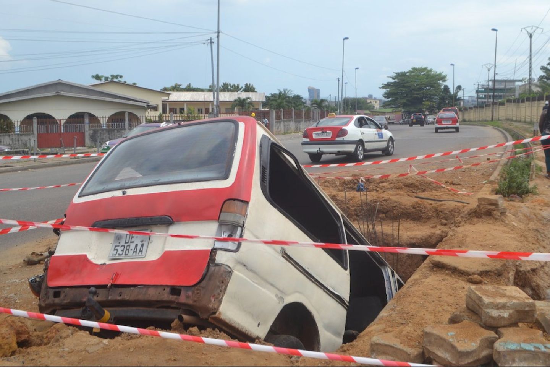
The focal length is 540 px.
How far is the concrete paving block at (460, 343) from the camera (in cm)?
288.1
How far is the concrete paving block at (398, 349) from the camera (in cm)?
307.2
